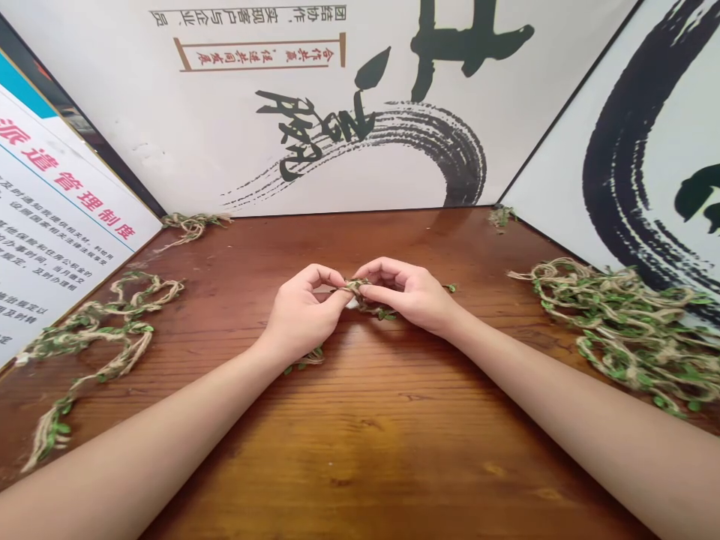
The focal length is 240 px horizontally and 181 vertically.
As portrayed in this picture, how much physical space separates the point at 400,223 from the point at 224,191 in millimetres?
352

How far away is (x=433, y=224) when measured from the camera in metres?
0.49

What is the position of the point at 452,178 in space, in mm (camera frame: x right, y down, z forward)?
(173, -233, 475)

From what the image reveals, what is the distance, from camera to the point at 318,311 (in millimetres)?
223

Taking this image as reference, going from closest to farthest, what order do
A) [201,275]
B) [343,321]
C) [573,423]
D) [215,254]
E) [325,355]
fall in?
[573,423]
[325,355]
[343,321]
[201,275]
[215,254]

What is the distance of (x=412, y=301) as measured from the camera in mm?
231

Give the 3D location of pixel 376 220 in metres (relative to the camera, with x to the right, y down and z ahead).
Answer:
(0.032, -0.137, 0.493)

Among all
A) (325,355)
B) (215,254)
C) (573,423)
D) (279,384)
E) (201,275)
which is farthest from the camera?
(215,254)

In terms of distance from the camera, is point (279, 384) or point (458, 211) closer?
point (279, 384)

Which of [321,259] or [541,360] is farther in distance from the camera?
[321,259]

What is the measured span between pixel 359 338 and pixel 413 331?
2.60 inches

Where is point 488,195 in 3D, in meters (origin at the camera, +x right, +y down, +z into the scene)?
(0.271, -0.212, 0.540)

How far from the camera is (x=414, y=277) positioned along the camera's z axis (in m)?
0.25

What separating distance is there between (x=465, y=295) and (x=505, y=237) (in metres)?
0.22

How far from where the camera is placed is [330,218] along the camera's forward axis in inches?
19.12

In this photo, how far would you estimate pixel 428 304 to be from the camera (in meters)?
0.23

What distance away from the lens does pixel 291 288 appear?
0.760ft

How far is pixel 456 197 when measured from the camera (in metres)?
0.52

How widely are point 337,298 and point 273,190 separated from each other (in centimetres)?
33.6

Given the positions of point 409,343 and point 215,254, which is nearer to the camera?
point 409,343

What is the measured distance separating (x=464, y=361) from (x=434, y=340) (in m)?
0.04

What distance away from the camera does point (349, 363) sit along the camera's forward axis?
0.25 meters

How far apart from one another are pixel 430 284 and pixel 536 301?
18.6cm
